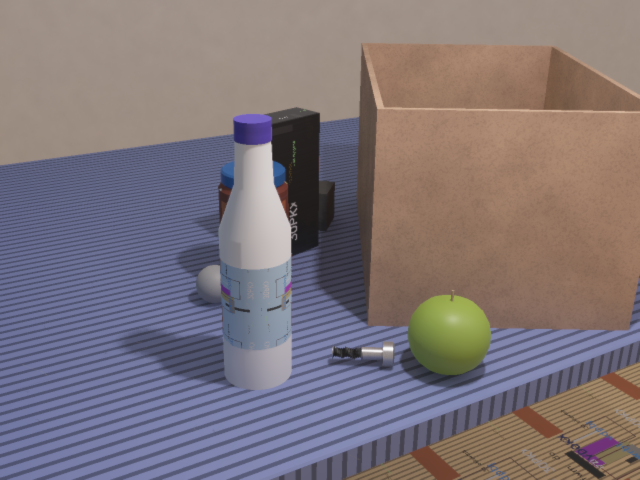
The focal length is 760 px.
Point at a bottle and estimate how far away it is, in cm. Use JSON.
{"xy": [255, 265], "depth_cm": 61.1}
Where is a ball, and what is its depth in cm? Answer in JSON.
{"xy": [209, 284], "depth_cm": 78.0}
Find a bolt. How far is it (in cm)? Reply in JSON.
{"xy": [368, 353], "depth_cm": 68.7}
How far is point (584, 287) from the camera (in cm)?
74.2
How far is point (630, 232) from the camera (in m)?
0.719
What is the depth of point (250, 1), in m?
2.939
